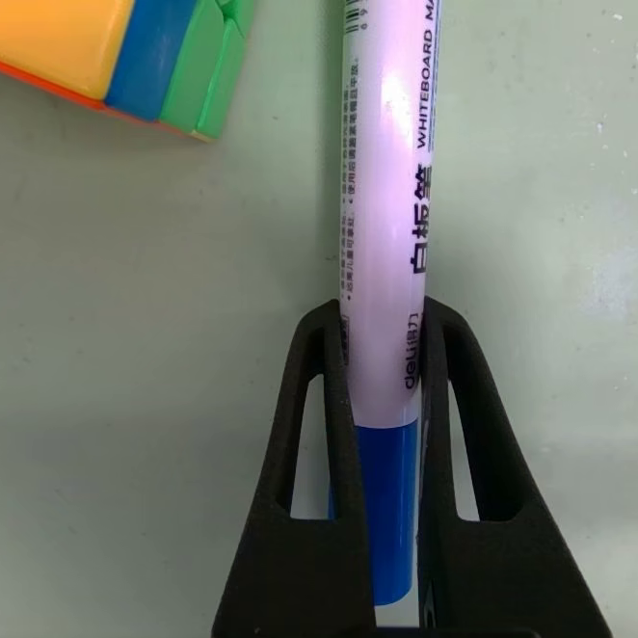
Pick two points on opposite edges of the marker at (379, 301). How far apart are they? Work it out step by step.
Real span ≈ 1.4 cm
Endpoints: (339, 301), (423, 303)
Span in pixels = √((423 - 339)² + (303 - 301)²) = 84 px
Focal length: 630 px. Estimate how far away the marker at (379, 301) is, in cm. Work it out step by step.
Depth = focal length · real span / span in pixels = 630 · 1.4 / 84 = 10.5 cm
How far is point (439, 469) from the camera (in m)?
0.09
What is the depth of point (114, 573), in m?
0.14
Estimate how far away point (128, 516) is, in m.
0.14
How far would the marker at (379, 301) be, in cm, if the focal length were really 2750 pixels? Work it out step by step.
Depth = focal length · real span / span in pixels = 2750 · 1.4 / 84 = 45.8 cm
